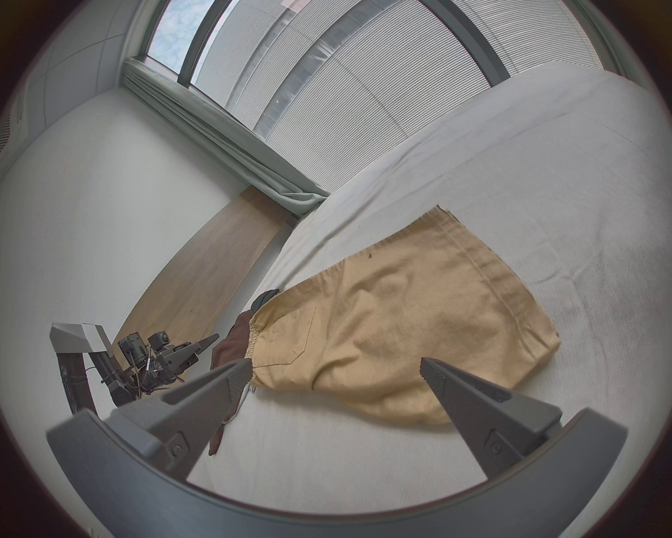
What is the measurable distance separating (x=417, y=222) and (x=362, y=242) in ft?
0.510

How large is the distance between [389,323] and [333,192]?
120.3 centimetres

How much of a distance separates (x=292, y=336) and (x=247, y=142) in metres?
1.236

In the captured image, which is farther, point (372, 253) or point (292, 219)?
point (292, 219)

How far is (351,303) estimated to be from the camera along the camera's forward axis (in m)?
0.246

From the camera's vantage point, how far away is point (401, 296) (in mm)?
196

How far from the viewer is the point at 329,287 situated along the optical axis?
0.322m

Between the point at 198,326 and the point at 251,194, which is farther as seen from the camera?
the point at 251,194

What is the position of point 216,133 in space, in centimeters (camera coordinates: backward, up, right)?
(-89.8, 91.0, -78.6)

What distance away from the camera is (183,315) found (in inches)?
28.24

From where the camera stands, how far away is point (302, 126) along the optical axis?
3.018ft

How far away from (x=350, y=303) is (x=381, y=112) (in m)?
1.077

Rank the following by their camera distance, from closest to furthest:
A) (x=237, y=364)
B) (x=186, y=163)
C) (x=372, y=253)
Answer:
(x=237, y=364), (x=372, y=253), (x=186, y=163)

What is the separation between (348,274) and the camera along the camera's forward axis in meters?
0.294

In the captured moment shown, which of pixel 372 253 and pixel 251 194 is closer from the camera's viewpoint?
pixel 372 253

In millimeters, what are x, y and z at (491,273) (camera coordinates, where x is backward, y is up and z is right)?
(-135, -2, 146)

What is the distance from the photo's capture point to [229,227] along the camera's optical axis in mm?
1031

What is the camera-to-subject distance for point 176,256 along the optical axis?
0.781 meters

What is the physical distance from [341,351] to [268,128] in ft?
4.465

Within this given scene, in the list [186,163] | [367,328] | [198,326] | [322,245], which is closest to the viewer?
[367,328]

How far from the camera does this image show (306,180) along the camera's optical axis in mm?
1128

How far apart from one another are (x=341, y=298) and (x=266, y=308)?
0.211 meters

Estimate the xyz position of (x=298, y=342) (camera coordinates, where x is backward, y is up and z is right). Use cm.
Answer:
(-27.3, -11.3, -5.7)
